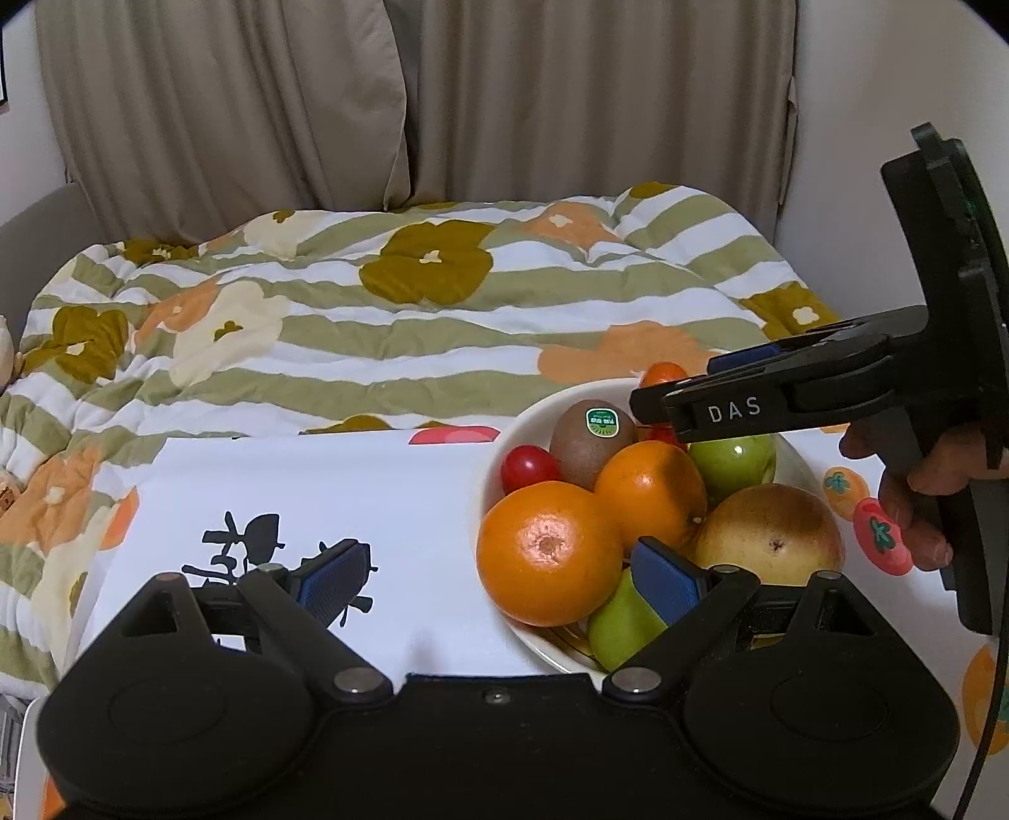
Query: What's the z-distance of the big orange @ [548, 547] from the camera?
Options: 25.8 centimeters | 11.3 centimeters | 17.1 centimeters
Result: 17.1 centimeters
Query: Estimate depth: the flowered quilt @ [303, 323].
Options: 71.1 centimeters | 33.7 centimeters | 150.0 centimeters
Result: 71.1 centimeters
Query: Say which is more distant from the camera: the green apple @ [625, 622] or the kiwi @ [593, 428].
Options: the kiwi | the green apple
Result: the kiwi
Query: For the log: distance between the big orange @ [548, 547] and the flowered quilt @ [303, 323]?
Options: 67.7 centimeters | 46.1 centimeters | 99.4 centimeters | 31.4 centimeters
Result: 67.7 centimeters
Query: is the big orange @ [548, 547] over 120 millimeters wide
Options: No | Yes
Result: No
